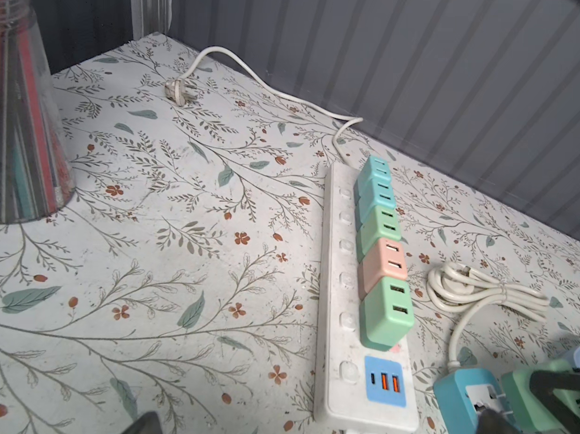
Query: how far ahead along the gripper direction is the white power strip seen at column 369, row 419
[cm] Tell me briefly.
Result: Approximately 9.1 cm.
Query: How far must the jaws travel forward to reach the level of the light-blue cube socket seen at column 375, row 195 in cm? Tell me briefly.
Result: It's 25.2 cm.
Query: Should the hand be moved left or right to match up with the white power strip seen at column 369, row 419? Tell me briefly.
Result: Easy: right.
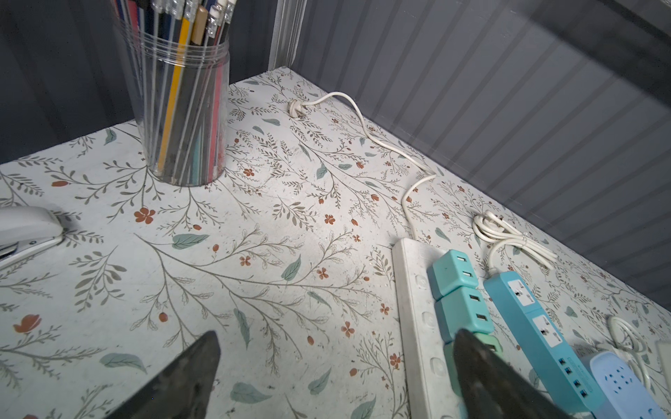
Query: how far ahead along the gripper direction is the white power strip seen at column 434, row 400
[cm] Tell me briefly.
Result: Approximately 5.3 cm.
Query: How far must the jaws travel forward to reach the level of the blue square socket block seen at column 451, row 272 in cm? Tell me briefly.
Result: It's 13.9 cm.
Query: Should the hand be moved left or right to match up with the blue square socket block seen at column 451, row 272? Tell me briefly.
Result: Easy: right.
